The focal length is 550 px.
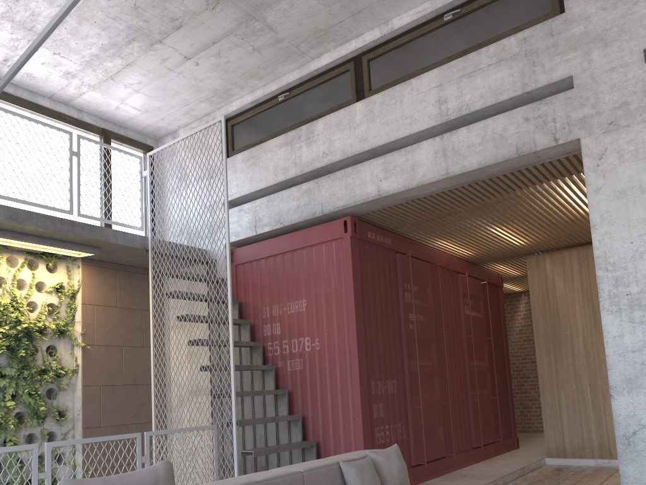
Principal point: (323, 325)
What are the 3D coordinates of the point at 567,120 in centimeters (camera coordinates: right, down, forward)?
(208, -174, 470)

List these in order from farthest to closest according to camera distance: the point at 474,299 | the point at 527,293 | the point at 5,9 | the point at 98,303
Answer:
the point at 527,293 → the point at 474,299 → the point at 98,303 → the point at 5,9

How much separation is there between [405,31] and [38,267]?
16.3ft

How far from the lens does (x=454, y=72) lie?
5362 mm

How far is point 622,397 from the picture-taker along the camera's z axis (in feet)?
14.2

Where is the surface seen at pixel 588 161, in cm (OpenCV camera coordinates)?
(220, -136, 457)

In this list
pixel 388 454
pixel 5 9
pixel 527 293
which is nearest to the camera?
pixel 388 454

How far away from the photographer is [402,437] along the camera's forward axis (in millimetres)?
6560

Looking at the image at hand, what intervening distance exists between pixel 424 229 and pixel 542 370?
3136mm

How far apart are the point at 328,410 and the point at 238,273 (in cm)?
224

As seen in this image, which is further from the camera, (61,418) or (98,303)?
(98,303)

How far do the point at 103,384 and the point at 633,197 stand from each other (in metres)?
6.01

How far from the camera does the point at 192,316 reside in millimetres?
6135

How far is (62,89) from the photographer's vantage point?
6.78 m

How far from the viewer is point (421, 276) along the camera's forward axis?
24.2 feet

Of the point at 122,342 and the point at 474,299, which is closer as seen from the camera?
the point at 122,342

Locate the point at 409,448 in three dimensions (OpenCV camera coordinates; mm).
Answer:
(1037, 1469, 6664)

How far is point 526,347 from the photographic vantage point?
41.1ft

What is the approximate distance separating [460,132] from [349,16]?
1775mm

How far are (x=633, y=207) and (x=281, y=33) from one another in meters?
3.98

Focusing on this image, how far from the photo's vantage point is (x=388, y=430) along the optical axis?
6.33 meters

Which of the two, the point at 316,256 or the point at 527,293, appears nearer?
the point at 316,256

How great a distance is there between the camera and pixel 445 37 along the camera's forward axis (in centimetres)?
556
